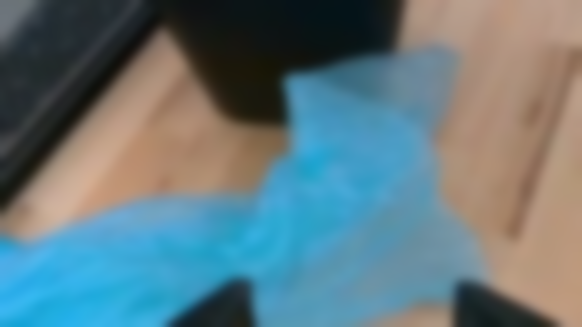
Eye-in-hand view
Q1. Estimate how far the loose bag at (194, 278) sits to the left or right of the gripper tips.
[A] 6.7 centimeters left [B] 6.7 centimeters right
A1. A

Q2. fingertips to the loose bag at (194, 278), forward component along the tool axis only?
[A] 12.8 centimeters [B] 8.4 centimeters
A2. A

